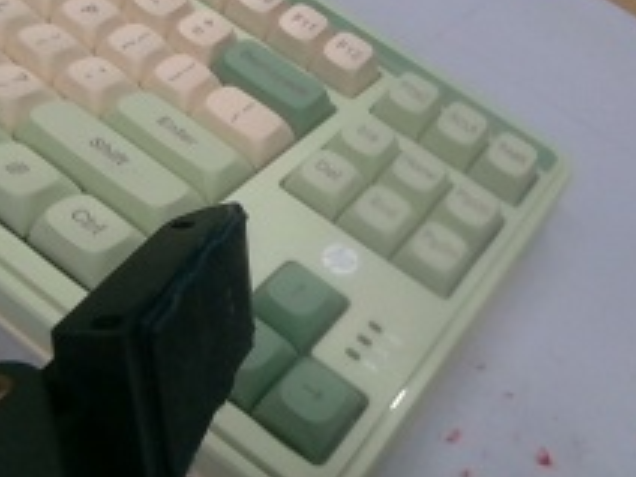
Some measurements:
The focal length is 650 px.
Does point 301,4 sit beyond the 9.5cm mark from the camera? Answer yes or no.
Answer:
yes
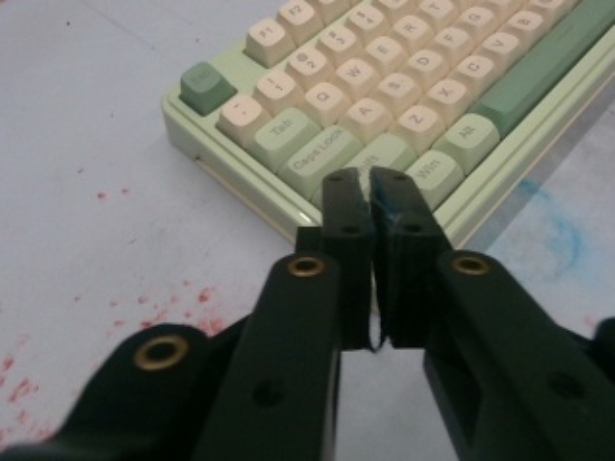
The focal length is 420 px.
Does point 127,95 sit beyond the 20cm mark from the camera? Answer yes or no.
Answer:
yes
